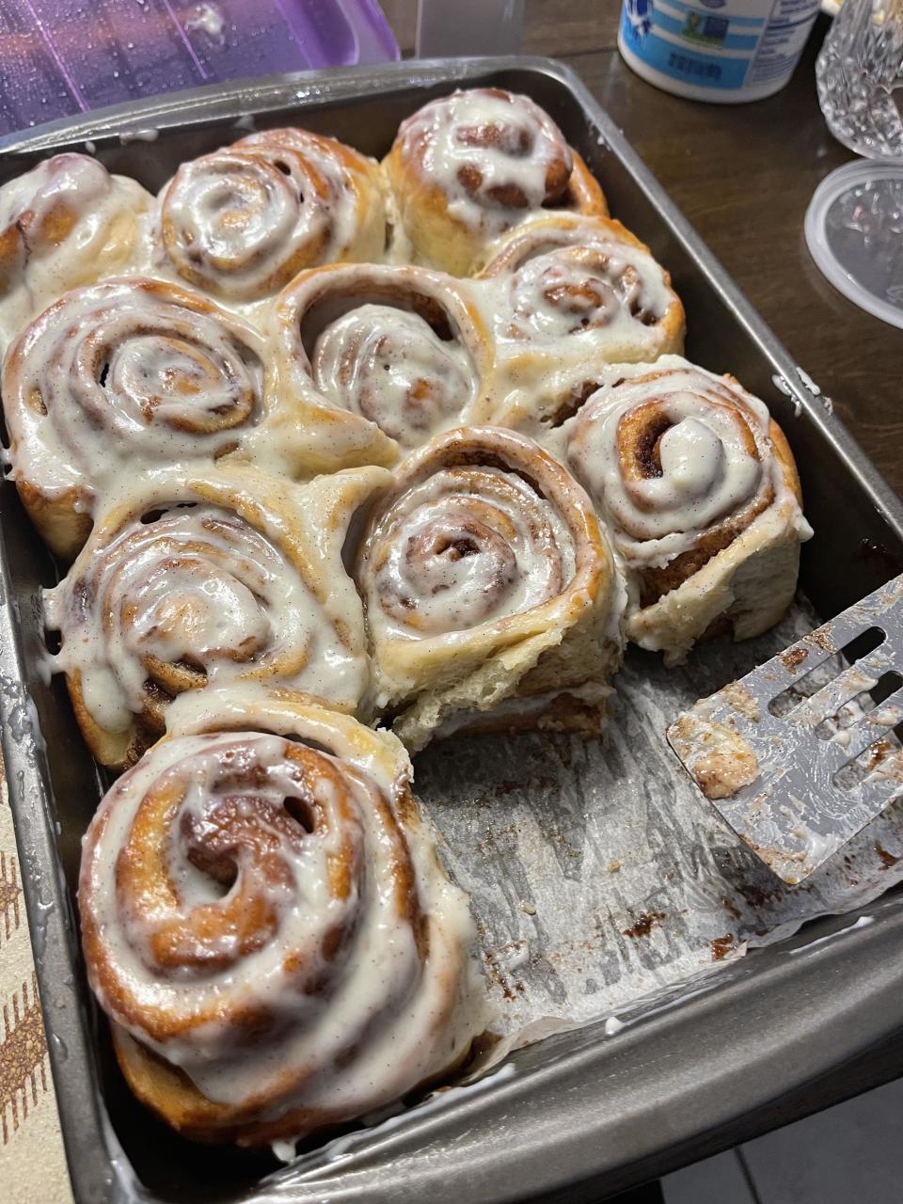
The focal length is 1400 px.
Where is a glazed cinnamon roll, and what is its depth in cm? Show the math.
Position in the image: (274, 924)
Endpoints: (223, 704), (321, 1126)
Apparent size = √((321 − 223)² + (1126 − 704)²) = 433 px
Real size ≈ 10.3 cm
Depth = focal length × real size / apparent size = 1400 × 10.3 / 433 = 33.3 cm
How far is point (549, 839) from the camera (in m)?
0.42
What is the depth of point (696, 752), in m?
0.38
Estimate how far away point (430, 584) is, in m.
0.40
